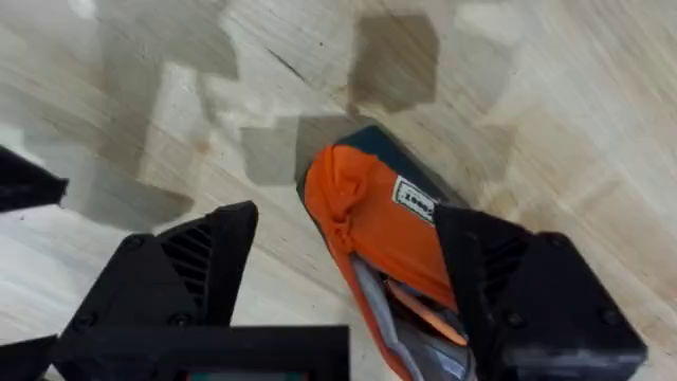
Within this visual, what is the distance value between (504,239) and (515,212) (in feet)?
0.655

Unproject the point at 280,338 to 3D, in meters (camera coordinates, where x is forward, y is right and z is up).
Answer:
(0.114, -0.018, -0.045)

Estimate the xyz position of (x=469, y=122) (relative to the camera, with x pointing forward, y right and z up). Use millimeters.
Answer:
(268, 87, 43)

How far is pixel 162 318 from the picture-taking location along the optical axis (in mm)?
126

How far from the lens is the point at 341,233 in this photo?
21.4 centimetres

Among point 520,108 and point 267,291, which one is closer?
point 520,108

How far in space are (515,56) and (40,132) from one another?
32.4 cm

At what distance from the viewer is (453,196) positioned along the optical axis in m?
0.296

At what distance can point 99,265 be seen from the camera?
324mm

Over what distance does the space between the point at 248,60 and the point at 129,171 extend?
0.124 metres

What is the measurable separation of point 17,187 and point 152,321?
55 mm

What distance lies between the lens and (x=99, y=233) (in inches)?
12.14

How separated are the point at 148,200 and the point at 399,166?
191 millimetres

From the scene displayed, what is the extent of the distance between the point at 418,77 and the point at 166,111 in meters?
0.170

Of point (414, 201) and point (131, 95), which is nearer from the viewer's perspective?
point (414, 201)

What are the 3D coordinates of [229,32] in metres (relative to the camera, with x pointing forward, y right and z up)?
(0.239, -0.070, 0.094)

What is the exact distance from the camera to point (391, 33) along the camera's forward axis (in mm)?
240

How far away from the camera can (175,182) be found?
28.8 centimetres

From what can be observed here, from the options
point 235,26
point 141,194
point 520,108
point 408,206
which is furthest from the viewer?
point 141,194

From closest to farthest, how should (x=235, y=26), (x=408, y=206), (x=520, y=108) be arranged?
(x=408, y=206), (x=235, y=26), (x=520, y=108)

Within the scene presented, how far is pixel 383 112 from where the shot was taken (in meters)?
0.264

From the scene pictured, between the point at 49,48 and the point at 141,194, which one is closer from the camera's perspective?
the point at 49,48

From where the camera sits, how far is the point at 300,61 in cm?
24.8
